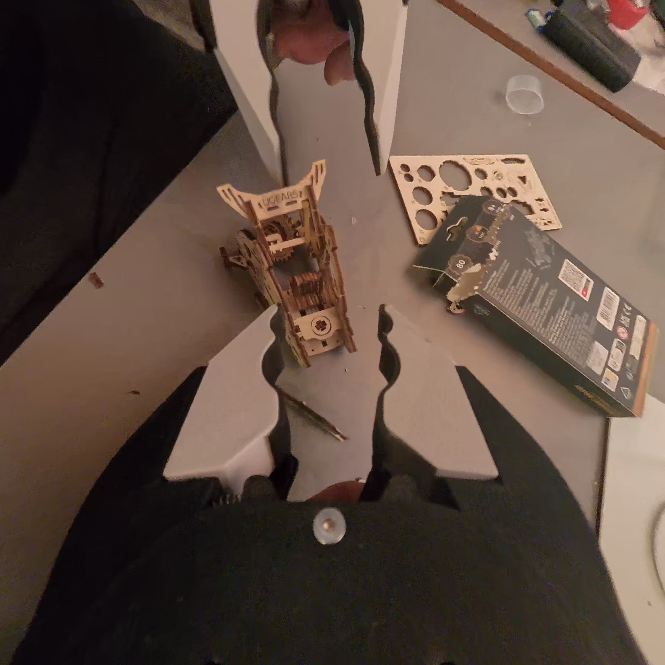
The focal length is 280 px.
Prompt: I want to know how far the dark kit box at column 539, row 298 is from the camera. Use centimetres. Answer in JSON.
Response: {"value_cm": 21.4}

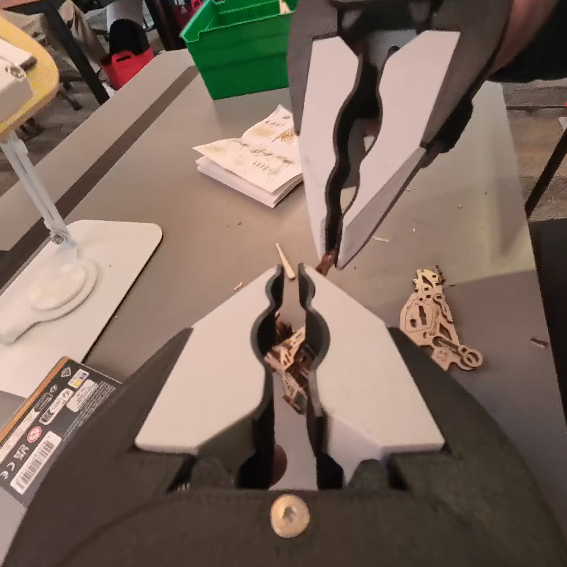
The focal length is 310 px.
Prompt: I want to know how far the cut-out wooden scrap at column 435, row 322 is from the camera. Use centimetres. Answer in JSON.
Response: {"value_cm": 24.6}

